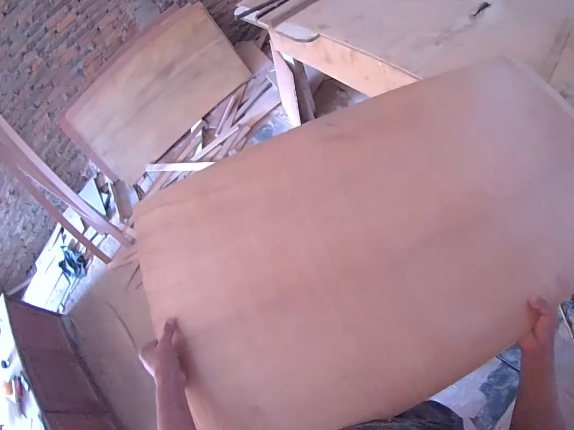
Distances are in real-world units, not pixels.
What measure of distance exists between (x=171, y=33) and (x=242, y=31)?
0.660 m

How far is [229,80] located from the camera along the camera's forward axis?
7.078ft

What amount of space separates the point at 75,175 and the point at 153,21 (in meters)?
1.289

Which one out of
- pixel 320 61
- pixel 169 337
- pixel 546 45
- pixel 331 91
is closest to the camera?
pixel 169 337

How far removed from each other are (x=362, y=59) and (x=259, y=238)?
81.6 centimetres

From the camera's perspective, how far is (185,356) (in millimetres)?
583

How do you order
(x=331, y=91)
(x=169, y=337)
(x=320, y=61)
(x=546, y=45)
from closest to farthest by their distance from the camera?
(x=169, y=337), (x=546, y=45), (x=320, y=61), (x=331, y=91)

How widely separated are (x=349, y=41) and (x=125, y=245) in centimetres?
175.5

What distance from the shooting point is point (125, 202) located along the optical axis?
2092 mm

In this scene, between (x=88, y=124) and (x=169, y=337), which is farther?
(x=88, y=124)

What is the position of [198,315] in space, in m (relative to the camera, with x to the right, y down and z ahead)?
(-0.177, 0.194, 0.606)

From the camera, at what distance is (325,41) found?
115.7 cm

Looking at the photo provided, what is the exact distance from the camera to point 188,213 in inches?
26.94

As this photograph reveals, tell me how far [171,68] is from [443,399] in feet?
8.020

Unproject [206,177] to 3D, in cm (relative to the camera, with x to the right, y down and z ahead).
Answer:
(-18.0, -8.0, 71.5)

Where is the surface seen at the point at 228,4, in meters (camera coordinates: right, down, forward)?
(-0.536, -1.612, 2.182)

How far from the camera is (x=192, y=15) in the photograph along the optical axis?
6.374 ft

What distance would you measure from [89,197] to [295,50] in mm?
1844

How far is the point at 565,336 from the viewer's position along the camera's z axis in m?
1.037

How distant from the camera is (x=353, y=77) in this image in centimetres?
121.2

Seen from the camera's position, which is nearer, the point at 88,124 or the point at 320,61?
the point at 320,61

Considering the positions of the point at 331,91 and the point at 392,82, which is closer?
the point at 392,82

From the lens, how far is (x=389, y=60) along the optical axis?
38.28 inches
